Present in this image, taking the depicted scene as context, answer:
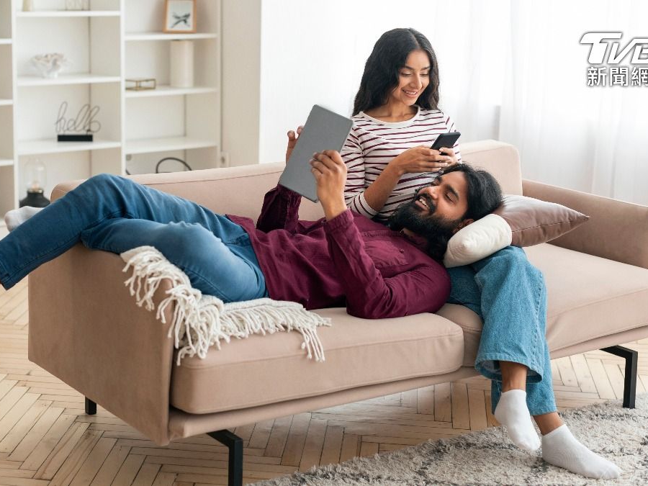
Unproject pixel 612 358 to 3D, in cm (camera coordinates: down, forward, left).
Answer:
(42, 383, -104)

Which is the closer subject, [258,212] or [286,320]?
[286,320]

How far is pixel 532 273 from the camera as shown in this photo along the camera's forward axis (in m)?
2.93

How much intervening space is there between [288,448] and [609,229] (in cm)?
132

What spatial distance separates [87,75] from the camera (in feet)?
17.4

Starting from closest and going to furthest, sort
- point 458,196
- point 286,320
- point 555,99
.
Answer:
point 286,320 → point 458,196 → point 555,99

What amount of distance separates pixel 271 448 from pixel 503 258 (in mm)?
839

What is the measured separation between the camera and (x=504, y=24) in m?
5.04

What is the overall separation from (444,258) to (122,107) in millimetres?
2695

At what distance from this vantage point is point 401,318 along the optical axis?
9.12 feet

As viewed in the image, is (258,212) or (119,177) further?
(258,212)

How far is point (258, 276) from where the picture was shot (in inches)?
107

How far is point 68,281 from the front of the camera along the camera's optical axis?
275 cm

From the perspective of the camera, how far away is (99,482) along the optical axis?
2.71 m

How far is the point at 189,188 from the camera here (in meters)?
3.16

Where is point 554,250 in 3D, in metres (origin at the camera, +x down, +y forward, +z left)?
(0.02, 3.55, -0.77)

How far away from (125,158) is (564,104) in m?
2.22

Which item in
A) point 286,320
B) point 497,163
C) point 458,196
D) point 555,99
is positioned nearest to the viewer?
point 286,320

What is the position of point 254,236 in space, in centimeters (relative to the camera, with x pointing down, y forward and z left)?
(-2, 285, 19)

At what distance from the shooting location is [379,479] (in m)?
2.74

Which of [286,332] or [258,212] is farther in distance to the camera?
[258,212]

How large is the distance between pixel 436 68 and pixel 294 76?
2.00 metres

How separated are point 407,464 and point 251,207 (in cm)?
93
